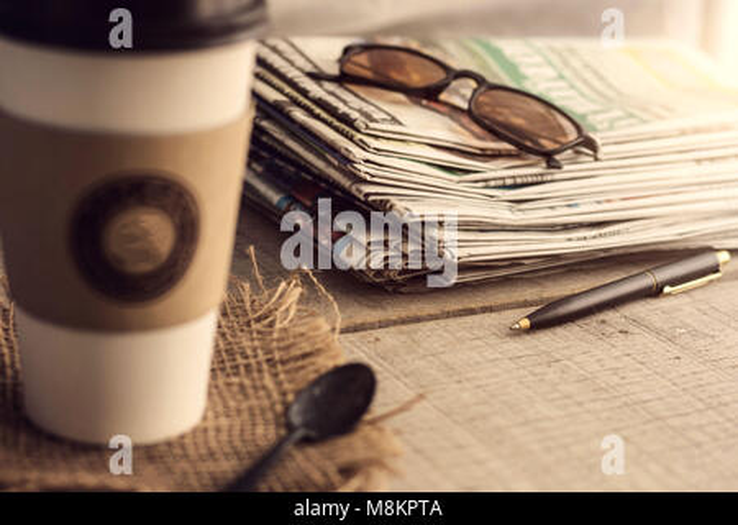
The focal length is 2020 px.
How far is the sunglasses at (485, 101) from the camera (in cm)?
84.8
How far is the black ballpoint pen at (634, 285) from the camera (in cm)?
78.5
